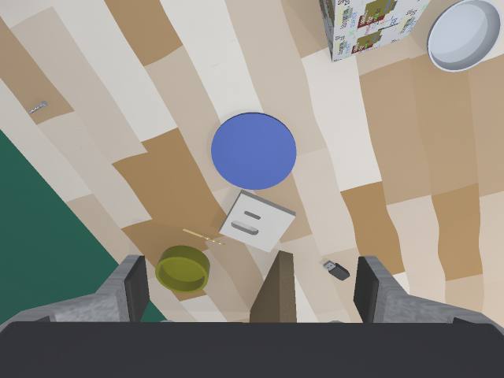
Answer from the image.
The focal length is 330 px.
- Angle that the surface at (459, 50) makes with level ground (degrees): 0
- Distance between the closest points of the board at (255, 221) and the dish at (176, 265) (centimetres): 5
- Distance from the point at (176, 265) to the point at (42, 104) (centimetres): 26
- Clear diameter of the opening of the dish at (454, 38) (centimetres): 5
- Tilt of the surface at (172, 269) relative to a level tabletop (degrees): 0
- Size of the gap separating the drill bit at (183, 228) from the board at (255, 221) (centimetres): 2
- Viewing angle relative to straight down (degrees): 34
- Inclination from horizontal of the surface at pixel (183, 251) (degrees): 88
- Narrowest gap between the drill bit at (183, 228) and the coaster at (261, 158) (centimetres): 10
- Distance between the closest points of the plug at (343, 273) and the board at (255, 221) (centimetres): 8
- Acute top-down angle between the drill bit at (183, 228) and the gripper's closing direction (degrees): 25
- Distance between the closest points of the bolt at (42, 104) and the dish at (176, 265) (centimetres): 23
